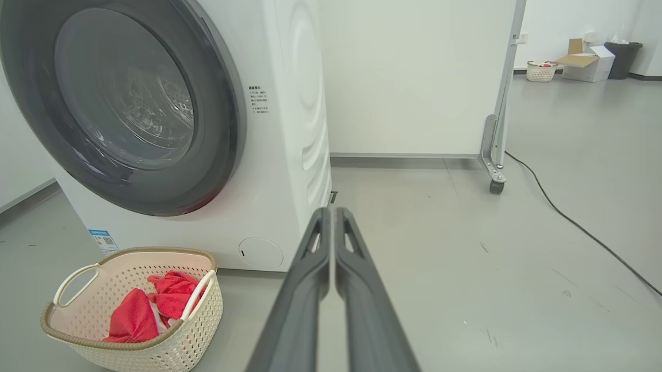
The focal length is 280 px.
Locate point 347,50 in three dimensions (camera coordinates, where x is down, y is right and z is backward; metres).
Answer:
(-0.478, 0.054, -0.999)

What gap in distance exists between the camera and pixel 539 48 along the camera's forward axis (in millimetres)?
2770

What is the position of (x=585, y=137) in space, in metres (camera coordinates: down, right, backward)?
(-0.235, 1.221, -1.372)

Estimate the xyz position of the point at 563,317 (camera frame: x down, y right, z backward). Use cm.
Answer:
(26.7, 47.1, -57.1)

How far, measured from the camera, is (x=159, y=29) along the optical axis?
1.315 feet

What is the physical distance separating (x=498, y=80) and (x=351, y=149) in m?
0.572

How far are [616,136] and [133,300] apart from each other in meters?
1.992

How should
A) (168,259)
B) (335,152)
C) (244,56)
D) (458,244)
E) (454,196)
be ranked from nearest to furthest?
(244,56) < (168,259) < (458,244) < (454,196) < (335,152)

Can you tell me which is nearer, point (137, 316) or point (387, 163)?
point (137, 316)

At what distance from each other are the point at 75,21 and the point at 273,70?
0.322 metres

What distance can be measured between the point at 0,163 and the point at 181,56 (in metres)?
1.144

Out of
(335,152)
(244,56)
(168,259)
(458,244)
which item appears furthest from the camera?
(335,152)

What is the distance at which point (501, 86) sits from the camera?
100.1cm

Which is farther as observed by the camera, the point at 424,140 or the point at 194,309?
the point at 424,140

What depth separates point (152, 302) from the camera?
1.958 feet

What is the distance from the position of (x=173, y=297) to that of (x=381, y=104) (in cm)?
90.9

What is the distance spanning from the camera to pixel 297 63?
0.572 metres

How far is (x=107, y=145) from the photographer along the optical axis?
535 mm

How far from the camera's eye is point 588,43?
2.668 metres

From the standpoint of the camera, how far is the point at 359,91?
106.9 cm

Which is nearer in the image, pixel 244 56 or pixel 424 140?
pixel 244 56

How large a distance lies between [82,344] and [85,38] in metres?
0.500

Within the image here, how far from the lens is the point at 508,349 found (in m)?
0.522
